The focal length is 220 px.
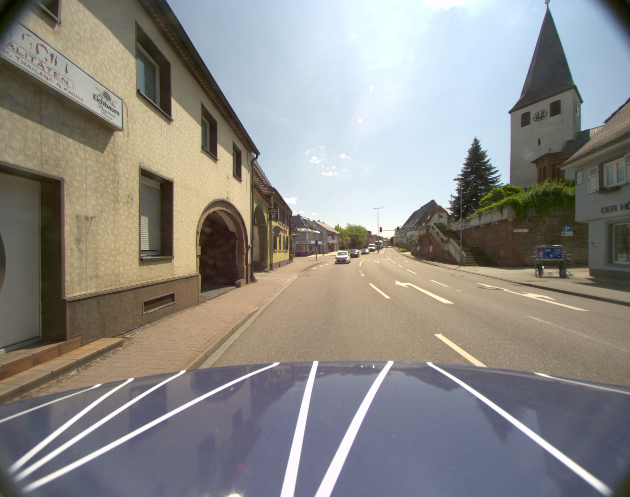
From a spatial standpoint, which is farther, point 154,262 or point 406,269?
point 406,269

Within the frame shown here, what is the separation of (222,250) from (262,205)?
16.9 feet

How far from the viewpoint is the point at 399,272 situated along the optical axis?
15.5 metres

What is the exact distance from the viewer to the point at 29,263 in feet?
8.97

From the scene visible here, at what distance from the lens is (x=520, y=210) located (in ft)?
57.0

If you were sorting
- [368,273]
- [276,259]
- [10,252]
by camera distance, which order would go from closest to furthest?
[10,252]
[368,273]
[276,259]

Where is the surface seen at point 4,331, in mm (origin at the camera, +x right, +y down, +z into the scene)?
(-3571, 920, 2535)

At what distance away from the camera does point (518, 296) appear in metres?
8.08

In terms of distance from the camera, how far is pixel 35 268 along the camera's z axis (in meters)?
2.73

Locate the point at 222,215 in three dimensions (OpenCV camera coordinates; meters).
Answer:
(-3.38, -1.27, 7.97)

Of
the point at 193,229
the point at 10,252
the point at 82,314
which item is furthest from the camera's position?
the point at 193,229

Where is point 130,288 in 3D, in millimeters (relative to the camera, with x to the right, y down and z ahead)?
(-3249, 655, 3873)

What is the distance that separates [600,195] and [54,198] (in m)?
17.5

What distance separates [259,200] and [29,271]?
10.6 metres

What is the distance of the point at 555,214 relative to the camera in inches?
672

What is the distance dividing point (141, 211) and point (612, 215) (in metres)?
17.1

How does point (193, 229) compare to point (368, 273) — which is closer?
point (193, 229)

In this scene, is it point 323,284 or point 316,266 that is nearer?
point 323,284

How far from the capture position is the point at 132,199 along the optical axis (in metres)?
3.92

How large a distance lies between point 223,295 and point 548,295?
1223cm

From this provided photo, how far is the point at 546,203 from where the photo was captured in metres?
17.2

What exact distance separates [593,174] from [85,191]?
18.0 m

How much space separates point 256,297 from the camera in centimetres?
808
